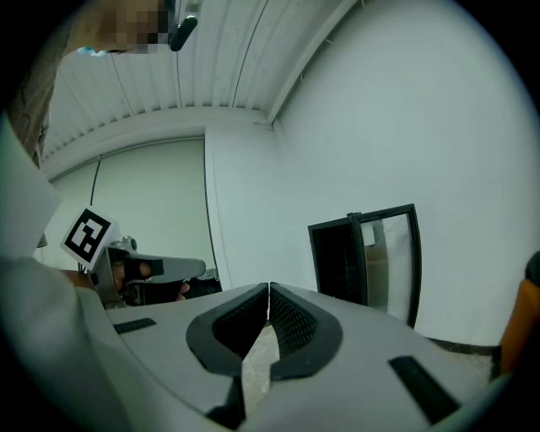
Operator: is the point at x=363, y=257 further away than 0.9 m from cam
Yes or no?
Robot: No
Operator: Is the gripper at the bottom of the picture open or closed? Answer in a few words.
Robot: Slightly open, nearly closed
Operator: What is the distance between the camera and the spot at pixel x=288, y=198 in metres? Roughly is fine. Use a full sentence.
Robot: Relative to the camera, the spot at pixel x=288, y=198 sits at a depth of 1.6 m.
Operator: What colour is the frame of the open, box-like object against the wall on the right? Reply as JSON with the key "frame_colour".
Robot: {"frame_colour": "black"}
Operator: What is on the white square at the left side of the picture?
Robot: A black and white square marker pattern
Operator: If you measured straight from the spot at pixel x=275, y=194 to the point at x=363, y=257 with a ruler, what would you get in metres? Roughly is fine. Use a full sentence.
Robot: The Euclidean distance from the spot at pixel x=275, y=194 to the point at x=363, y=257 measures 1.2 m.
